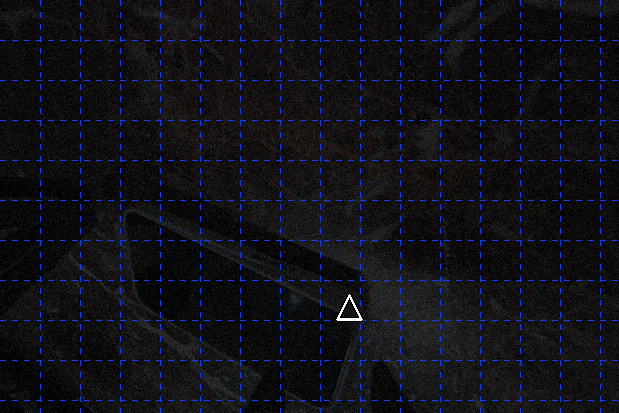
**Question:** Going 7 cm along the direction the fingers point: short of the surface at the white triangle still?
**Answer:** Nope

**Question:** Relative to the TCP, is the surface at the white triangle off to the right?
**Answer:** Yep

